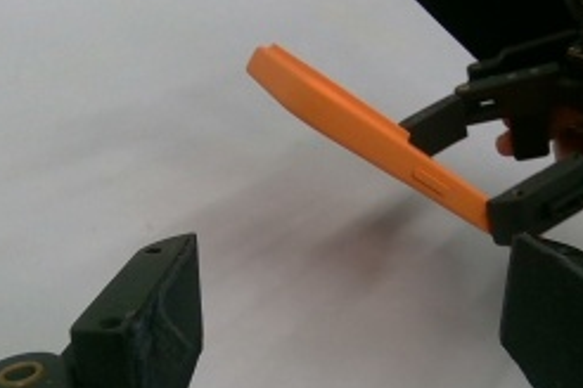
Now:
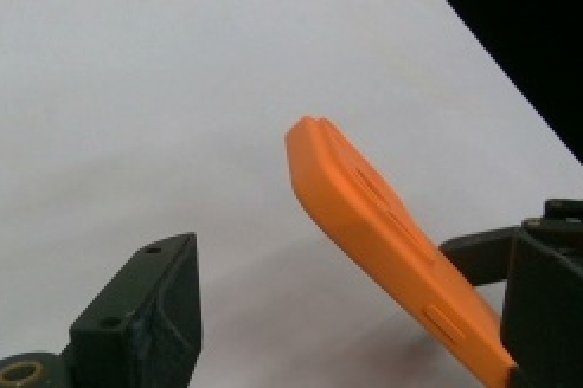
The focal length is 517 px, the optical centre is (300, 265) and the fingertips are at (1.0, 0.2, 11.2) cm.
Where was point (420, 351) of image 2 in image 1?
[397, 224]
